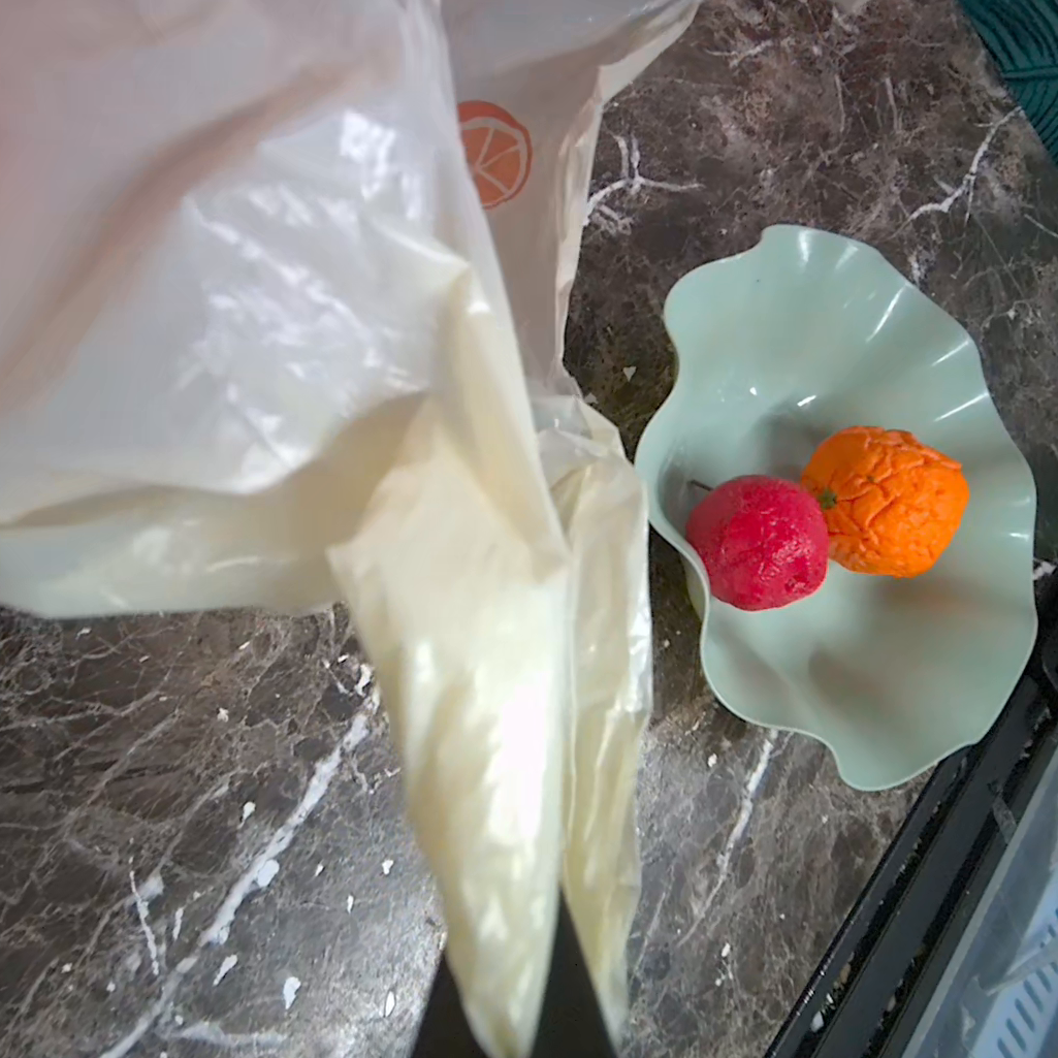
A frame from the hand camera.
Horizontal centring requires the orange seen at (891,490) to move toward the left.
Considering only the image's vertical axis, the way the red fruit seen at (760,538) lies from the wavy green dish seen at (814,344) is down.
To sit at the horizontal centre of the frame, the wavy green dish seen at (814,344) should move left.
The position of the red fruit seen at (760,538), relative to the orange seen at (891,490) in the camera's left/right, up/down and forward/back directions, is 6.7 cm to the left, 1.8 cm down and 2.5 cm back.
